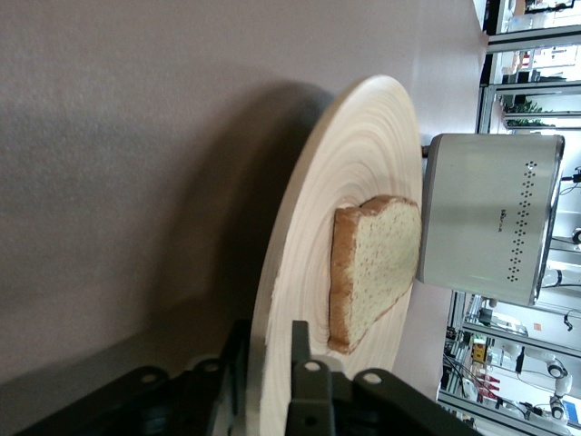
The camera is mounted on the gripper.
Prompt: The bread within 58 mm of the fingers' ends?
Response: No

